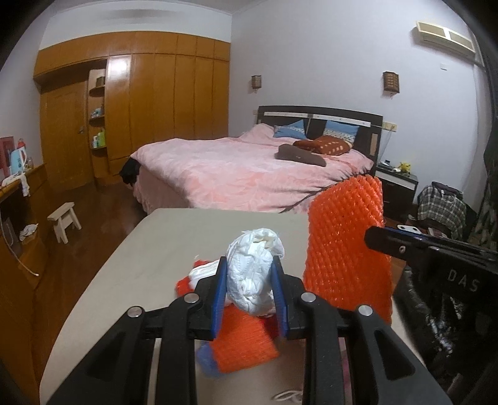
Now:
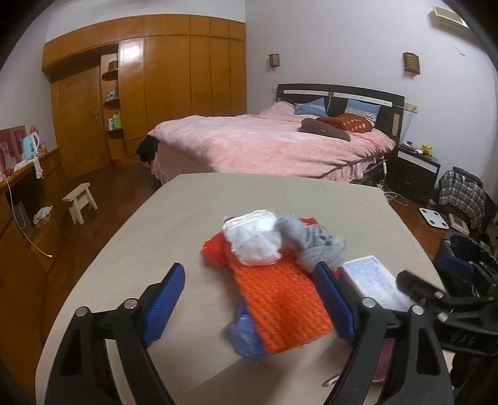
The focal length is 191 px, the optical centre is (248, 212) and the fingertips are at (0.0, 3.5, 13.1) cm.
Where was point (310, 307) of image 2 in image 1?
[254, 341]
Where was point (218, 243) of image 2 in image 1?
[187, 285]
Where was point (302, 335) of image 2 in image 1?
[246, 361]
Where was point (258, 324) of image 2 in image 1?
[213, 352]
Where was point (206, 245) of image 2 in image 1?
[179, 284]
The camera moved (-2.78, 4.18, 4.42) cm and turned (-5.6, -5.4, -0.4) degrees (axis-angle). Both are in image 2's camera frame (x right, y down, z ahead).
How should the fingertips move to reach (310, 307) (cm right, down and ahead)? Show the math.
Match in image 1: (254, 341)
Lens distortion: too large to triangulate
Estimated depth ≈ 13.4 cm
Right of the camera ≈ 4.9 cm
Down from the camera ≈ 7.6 cm
Offset = (right, down, depth) - fingertips = (4.9, 7.6, 13.4) - (0.0, 3.5, 13.1) = (4.9, 4.1, 0.3) cm
Is that point where the fingertips would close? no
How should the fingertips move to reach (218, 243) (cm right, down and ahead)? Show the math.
Match in image 1: (187, 285)
Lens distortion: too large to triangulate
Estimated depth ≈ 21.9 cm
Right of the camera = (x - centre x) · depth / focal length = (218 - 248) · 21.9 / 191 = -3.4 cm
Down from the camera = (y - centre y) · depth / focal length = (243 - 212) · 21.9 / 191 = 3.6 cm
Offset = (right, down, depth) - fingertips = (-3.4, 3.6, 21.9) - (0.0, 3.5, 13.1) = (-3.4, 0.1, 8.8) cm
Is that point where the fingertips would close? no
